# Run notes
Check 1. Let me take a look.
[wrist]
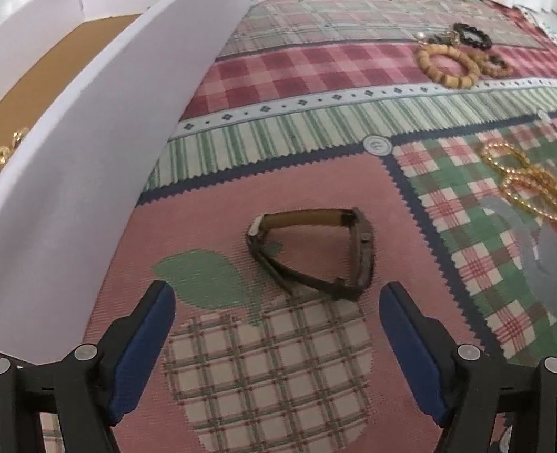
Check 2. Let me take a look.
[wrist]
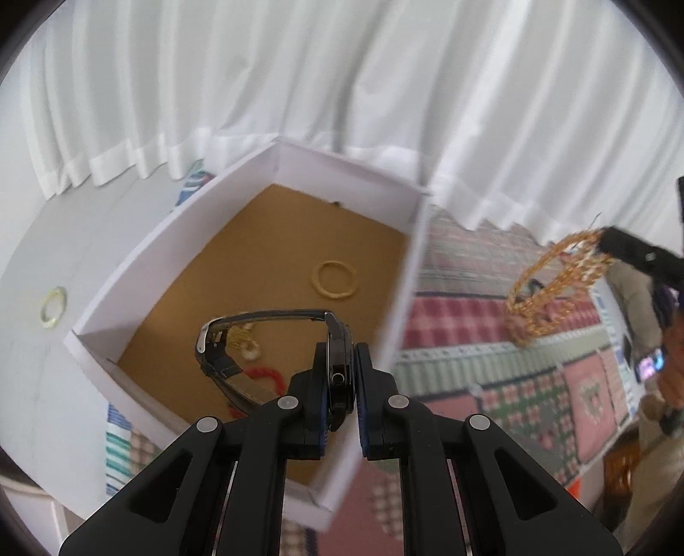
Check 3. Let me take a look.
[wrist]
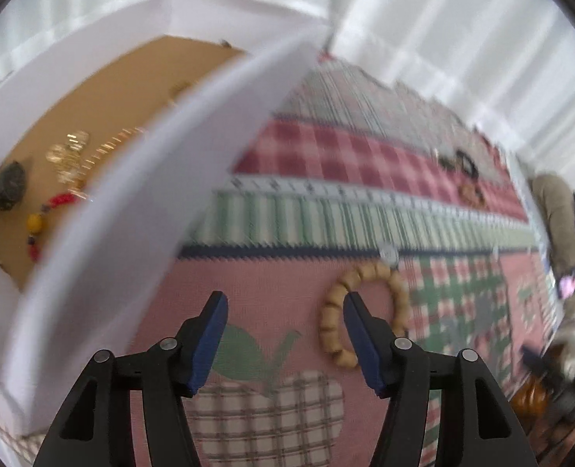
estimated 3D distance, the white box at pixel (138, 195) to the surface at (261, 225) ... 11.7 centimetres
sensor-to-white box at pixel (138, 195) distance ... 8.1 centimetres
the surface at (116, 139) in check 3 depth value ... 18.3 centimetres
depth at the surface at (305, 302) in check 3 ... 17.4 centimetres
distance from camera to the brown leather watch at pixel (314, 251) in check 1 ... 19.5 centimetres
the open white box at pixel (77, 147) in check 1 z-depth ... 13.8 centimetres
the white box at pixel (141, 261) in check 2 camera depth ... 24.9 centimetres
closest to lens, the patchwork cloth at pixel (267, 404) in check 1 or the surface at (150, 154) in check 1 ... the patchwork cloth at pixel (267, 404) in check 1
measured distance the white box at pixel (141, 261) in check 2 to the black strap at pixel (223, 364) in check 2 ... 22.3 centimetres
